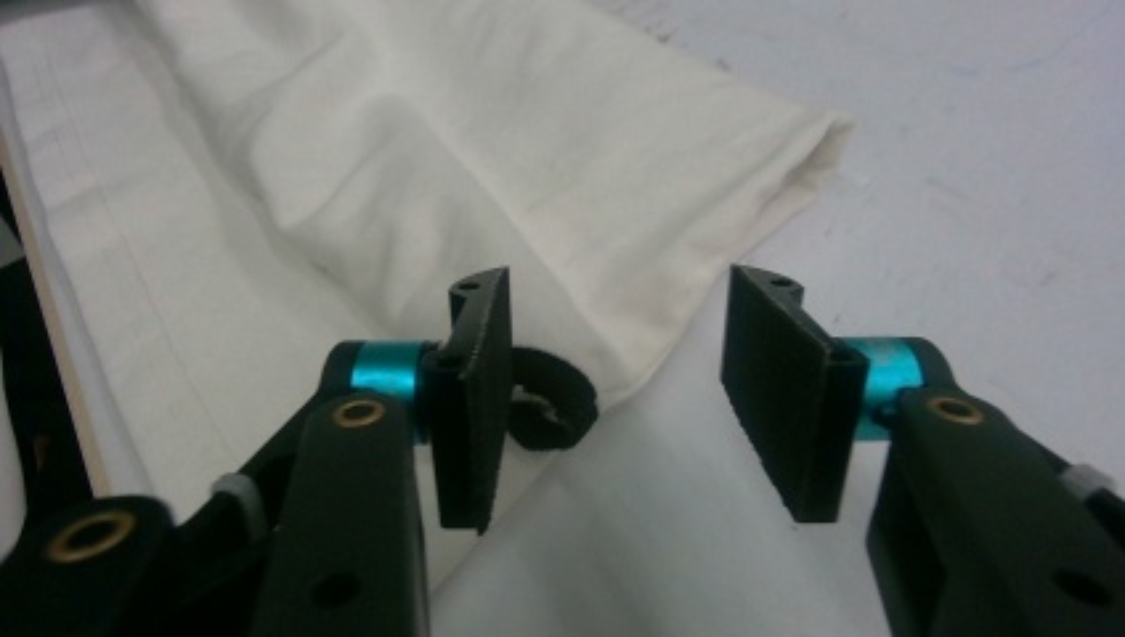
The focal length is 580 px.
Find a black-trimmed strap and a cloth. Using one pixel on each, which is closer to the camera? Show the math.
Black-trimmed strap: at (553, 418), depth ≈ 12.5 cm
Cloth: at (303, 157), depth ≈ 19.6 cm
Compare the depths: 12.5 < 19.6
Answer: black-trimmed strap
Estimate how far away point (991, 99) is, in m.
0.21
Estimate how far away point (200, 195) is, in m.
0.20
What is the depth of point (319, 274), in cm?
17.5
